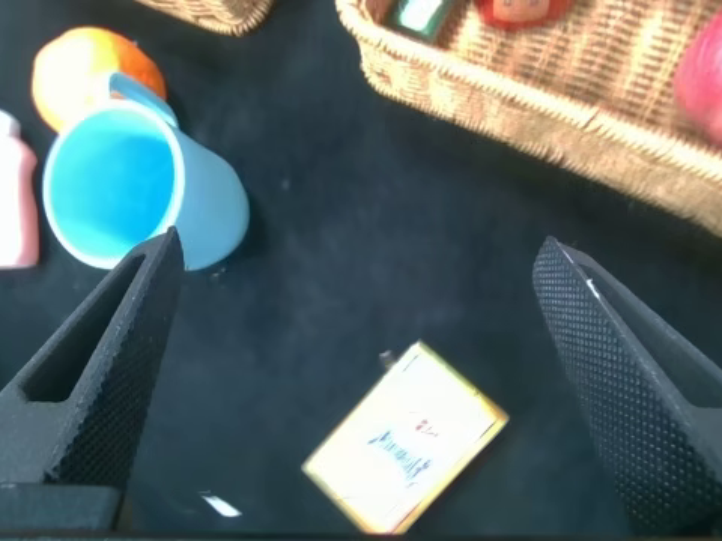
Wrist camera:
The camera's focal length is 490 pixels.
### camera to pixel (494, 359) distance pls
About 10.9 inches

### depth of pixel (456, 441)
About 10.3 inches

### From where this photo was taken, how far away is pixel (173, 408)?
About 12.3 inches

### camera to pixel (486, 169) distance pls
About 11.2 inches

